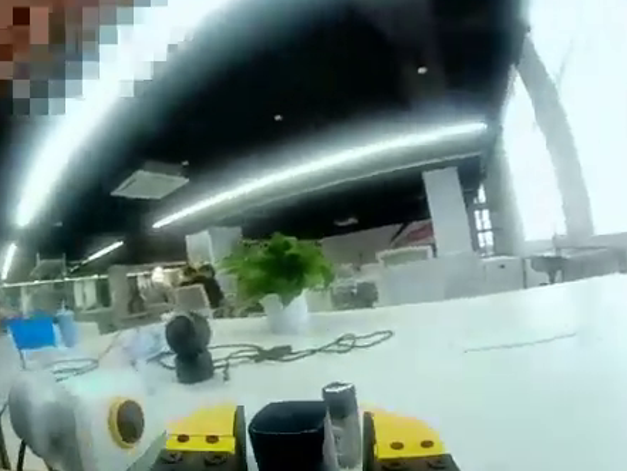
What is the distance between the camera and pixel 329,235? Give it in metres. 5.308 metres.
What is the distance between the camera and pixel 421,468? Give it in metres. 0.056 metres.
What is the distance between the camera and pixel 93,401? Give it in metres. 0.391 metres.
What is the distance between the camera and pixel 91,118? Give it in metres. 2.193 metres.
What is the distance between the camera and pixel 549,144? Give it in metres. 2.011 metres.
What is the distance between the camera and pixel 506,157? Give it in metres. 3.487 metres.
